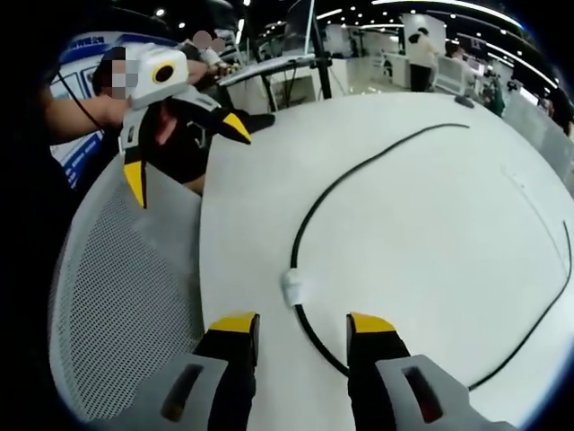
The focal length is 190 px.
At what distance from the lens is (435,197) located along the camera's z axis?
20.2cm

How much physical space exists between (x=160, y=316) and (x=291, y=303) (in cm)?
15.7

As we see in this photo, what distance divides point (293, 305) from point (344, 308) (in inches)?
1.81

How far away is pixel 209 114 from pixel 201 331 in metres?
0.27

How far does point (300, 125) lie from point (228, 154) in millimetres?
169

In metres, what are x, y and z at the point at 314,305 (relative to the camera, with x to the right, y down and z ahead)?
(0.016, 0.074, 0.159)

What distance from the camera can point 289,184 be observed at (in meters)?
0.26

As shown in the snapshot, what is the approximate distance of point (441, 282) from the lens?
5.52 inches

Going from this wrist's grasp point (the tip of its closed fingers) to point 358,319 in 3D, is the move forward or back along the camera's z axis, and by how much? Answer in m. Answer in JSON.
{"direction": "back", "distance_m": 0.036}

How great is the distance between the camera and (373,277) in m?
0.16

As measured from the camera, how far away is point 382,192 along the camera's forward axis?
222 millimetres

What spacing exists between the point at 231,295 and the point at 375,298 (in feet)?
0.46

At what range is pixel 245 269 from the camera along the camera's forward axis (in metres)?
0.19

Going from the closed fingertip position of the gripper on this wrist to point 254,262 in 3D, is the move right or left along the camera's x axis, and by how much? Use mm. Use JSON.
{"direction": "left", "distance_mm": 49}

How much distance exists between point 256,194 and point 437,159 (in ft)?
1.00

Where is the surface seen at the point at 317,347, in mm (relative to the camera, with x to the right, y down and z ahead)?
(18, 104, 133)

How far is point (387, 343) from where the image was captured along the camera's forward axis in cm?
6.5

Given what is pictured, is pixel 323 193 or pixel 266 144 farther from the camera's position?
pixel 266 144

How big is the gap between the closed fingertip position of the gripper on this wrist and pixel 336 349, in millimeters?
53

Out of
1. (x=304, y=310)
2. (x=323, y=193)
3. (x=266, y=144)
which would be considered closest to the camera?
(x=304, y=310)

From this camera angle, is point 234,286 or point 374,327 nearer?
point 374,327

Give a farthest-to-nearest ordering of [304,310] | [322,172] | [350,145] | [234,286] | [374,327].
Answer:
[350,145]
[322,172]
[234,286]
[304,310]
[374,327]

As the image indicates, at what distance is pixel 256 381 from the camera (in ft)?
0.40

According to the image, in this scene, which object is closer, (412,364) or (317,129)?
(412,364)

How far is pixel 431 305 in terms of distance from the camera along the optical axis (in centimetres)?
13.1

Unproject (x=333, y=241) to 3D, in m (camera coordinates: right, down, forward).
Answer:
(0.039, 0.019, 0.196)

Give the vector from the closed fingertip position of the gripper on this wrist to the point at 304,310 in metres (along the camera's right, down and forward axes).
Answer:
(0.004, 0.016, 0.032)
